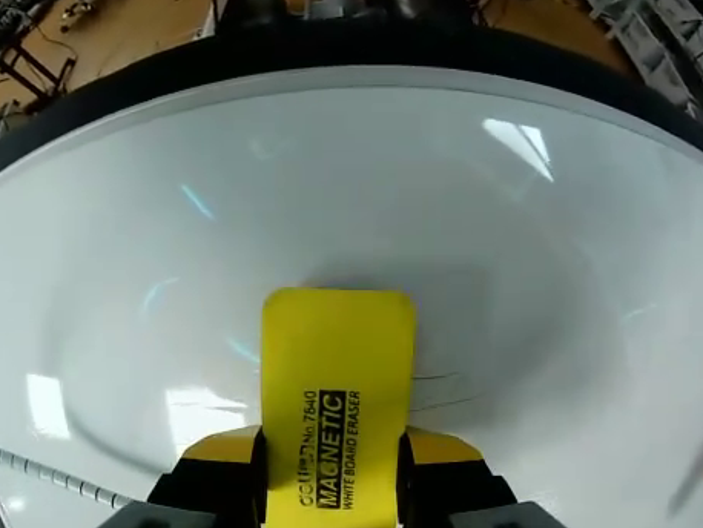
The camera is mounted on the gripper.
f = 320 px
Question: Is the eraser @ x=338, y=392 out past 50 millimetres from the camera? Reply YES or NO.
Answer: YES.

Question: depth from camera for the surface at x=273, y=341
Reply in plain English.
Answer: From where the picture was taken, the surface at x=273, y=341 is about 89 millimetres away.

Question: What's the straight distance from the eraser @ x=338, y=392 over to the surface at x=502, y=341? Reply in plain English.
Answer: Straight-line distance, the eraser @ x=338, y=392 to the surface at x=502, y=341: 79 millimetres.

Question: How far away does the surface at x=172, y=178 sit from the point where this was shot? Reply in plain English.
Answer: Measured from the camera, the surface at x=172, y=178 is 135 millimetres away.

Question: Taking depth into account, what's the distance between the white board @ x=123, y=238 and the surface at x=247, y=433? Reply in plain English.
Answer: The distance from the white board @ x=123, y=238 to the surface at x=247, y=433 is 114 millimetres.

